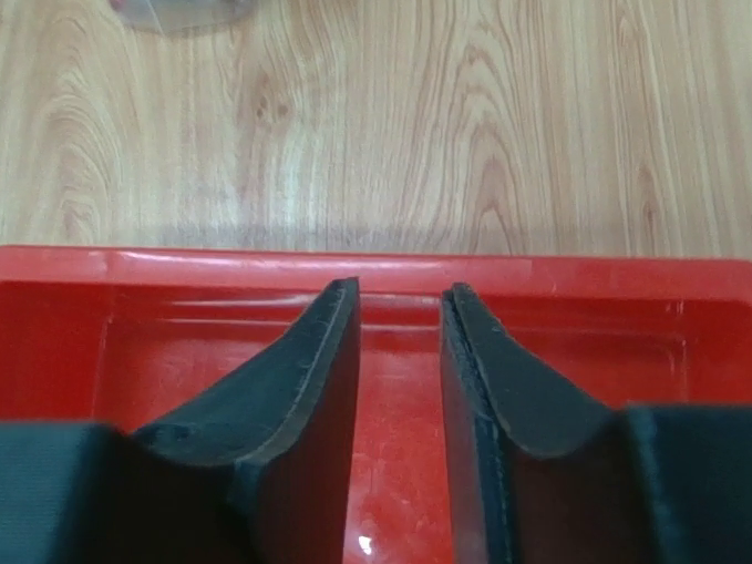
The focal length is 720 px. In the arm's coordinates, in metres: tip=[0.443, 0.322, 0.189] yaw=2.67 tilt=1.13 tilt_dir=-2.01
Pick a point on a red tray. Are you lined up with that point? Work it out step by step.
Red tray: pixel (94, 331)
Going straight down, the gripper lands at: (425, 350)
Gap right in the picture ≈ -0.149 m
Gap up in the picture ≈ 0.010 m
Picture right, in the arm's axes = (cos(yaw), sin(yaw)) = (cos(2.67), sin(2.67)) = (-0.891, 0.454)
Picture up, in the arm's axes = (-sin(yaw), cos(yaw)) = (-0.454, -0.891)
Move = gap right * picture right + gap up * picture up = -0.149 * (-0.891, 0.454) + 0.010 * (-0.454, -0.891) = (0.128, -0.077) m
Target = tip + move = (0.443, 0.322) + (0.128, -0.077) = (0.571, 0.245) m
Distance to move = sqrt(0.128^2 + (-0.077)^2) = 0.149 m
Lined up (within 0.02 m)? 0.149 >= 0.02, so no
